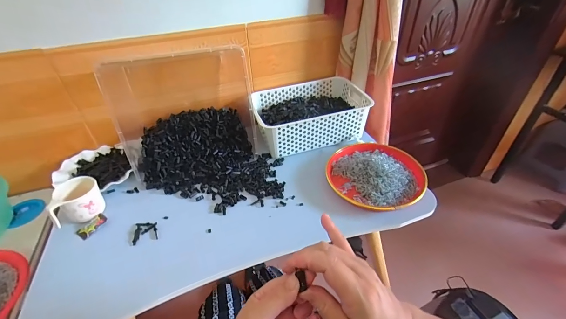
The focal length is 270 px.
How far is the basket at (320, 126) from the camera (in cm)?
78.7
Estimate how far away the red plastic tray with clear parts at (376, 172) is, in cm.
64.4
